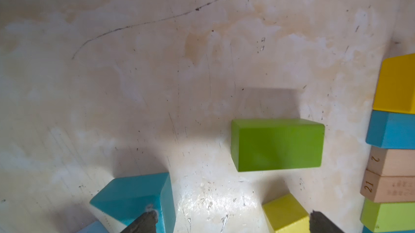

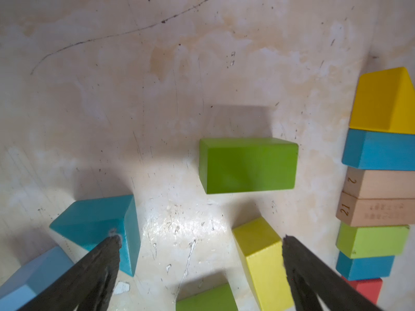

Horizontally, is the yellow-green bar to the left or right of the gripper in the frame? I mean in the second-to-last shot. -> right
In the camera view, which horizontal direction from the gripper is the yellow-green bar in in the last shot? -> right
